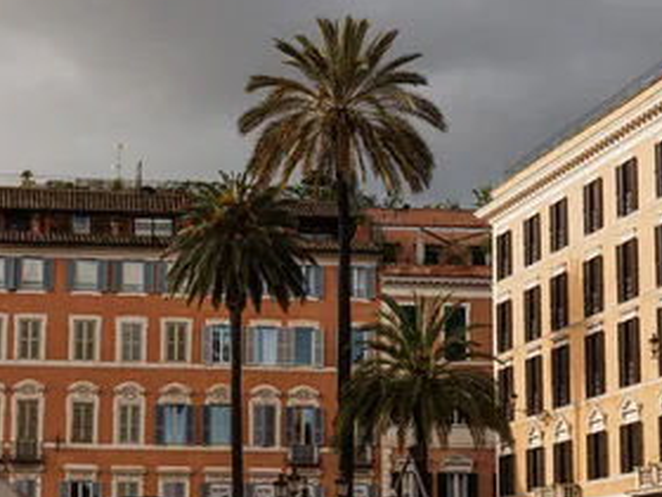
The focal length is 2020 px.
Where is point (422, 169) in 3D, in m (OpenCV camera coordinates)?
(2.62, -2.28, 58.10)

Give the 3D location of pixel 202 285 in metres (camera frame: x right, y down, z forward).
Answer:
(-4.48, 1.27, 70.20)

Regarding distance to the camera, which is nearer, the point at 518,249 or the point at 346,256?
the point at 346,256

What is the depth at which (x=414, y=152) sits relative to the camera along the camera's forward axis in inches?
2299

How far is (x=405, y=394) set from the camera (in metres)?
62.3

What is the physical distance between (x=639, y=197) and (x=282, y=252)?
13.4 m

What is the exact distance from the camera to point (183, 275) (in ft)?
235

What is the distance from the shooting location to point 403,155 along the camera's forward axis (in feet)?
191

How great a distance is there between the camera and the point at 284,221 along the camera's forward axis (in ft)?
238

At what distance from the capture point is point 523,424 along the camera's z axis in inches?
2993

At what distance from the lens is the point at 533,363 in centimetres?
7560

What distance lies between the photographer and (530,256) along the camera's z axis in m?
76.2

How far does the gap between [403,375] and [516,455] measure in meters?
14.8

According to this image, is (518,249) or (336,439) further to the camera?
(518,249)

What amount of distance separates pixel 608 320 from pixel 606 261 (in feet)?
6.59

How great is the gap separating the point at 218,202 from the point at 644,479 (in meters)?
18.4

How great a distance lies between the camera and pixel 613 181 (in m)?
68.1

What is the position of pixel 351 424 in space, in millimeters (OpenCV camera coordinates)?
(611, 5344, 61366)

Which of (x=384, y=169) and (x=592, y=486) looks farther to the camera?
(x=592, y=486)

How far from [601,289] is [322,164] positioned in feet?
47.5

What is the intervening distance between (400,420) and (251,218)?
11.9 metres
